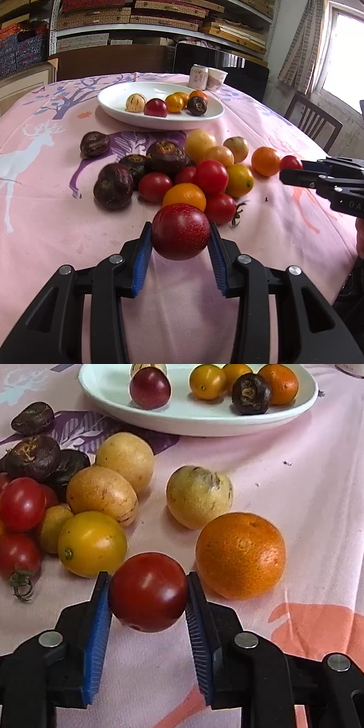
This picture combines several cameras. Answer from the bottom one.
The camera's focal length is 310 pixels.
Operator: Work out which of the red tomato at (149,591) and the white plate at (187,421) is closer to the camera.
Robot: the red tomato
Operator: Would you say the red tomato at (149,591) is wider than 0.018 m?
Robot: yes
